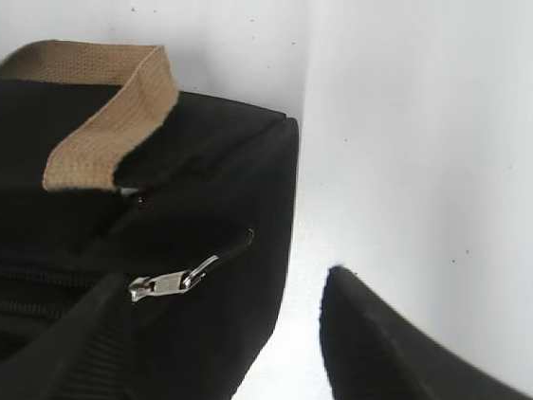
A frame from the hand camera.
fingertip distance (the zipper at pixel <171, 281>) ... 7 cm
